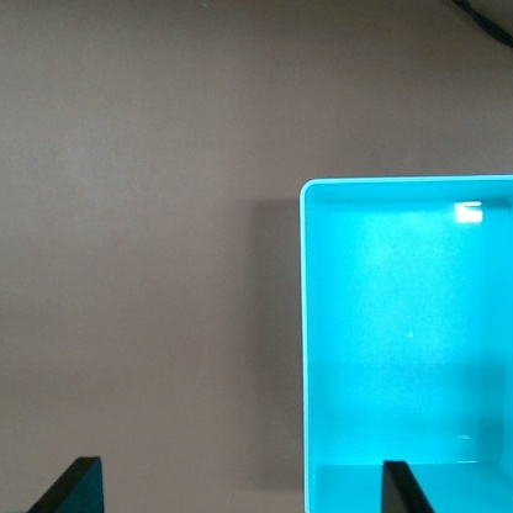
The separation between the fingertips and the bin located at (435, 347) measures 41.2cm.
